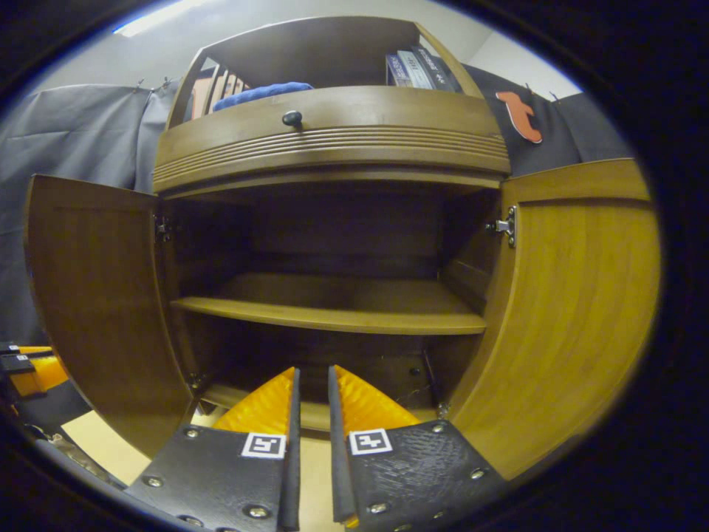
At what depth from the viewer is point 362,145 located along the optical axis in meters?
0.25

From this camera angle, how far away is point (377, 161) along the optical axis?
25.1cm

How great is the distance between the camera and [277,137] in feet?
0.84

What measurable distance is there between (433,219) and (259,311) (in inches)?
18.82

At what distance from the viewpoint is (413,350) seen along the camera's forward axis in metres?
0.70

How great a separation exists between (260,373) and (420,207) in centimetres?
62.7

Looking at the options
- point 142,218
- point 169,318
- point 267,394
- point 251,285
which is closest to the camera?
point 267,394

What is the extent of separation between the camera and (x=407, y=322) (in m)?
0.33

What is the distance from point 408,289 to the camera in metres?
0.50

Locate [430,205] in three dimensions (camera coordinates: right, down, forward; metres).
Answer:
(0.199, -0.172, 0.573)

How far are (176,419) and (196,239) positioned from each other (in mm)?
423

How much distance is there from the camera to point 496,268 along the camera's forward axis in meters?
0.28

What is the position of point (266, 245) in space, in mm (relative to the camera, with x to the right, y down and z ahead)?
(-236, -64, 610)

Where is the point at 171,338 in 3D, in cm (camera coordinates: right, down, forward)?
(-32.1, 14.9, 31.4)

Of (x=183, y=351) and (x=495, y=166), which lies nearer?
(x=495, y=166)

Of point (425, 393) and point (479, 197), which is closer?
point (479, 197)

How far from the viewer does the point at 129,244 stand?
0.23m

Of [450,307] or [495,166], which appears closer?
[495,166]

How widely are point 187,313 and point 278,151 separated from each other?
368mm

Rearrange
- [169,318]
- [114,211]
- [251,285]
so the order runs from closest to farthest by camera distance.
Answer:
[114,211]
[169,318]
[251,285]

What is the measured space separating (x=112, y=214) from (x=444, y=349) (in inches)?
27.51

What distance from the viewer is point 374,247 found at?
599mm

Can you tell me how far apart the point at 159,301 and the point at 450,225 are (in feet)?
2.03
